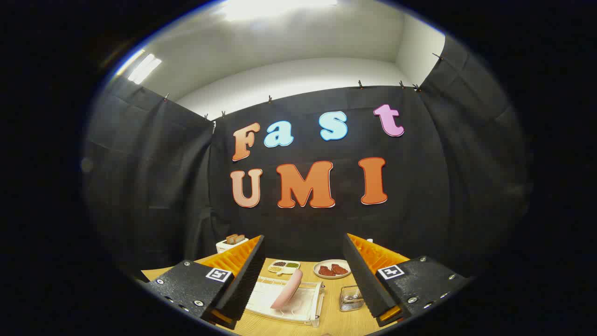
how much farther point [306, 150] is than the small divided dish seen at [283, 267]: 24.7 cm
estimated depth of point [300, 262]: 70.7 cm
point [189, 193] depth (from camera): 86.6 cm
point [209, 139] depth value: 108.2 cm
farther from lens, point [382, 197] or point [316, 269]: point [382, 197]
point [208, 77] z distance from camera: 128.4 cm
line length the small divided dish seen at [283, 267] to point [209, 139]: 120.4 cm
